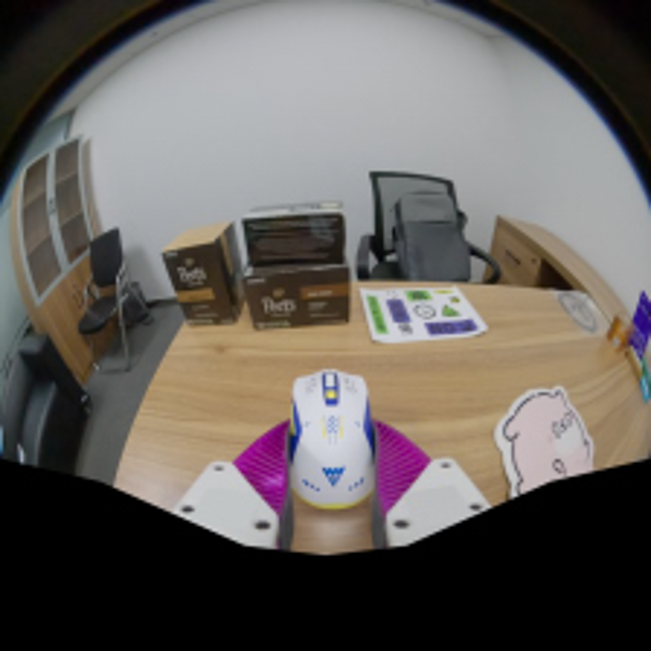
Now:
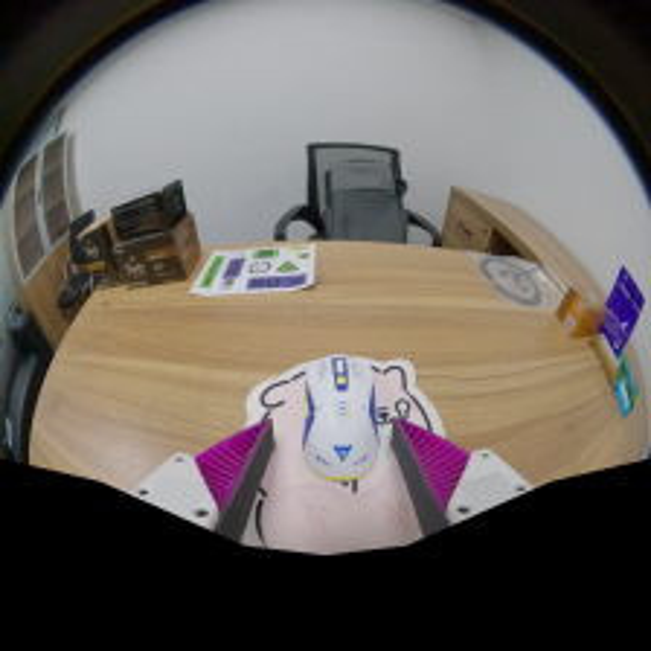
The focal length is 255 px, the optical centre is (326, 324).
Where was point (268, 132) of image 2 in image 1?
[318, 155]
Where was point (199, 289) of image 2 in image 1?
[378, 335]
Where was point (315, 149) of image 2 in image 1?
[377, 178]
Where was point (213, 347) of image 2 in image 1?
[440, 398]
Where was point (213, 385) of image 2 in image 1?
[462, 435]
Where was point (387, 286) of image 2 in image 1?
[525, 327]
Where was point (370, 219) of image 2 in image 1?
[439, 251]
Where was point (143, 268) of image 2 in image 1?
[293, 306]
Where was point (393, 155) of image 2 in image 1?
[448, 186]
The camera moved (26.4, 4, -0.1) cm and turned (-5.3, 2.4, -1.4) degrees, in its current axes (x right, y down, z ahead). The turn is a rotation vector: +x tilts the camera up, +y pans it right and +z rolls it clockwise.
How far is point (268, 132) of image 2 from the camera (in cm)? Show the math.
Match in image 1: (318, 155)
Lens distortion: too large to triangulate
Estimated depth ~ 112.4 cm
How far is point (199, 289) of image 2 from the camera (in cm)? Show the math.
Match in image 1: (378, 335)
Lens distortion: too large to triangulate
Estimated depth ~ 37.1 cm
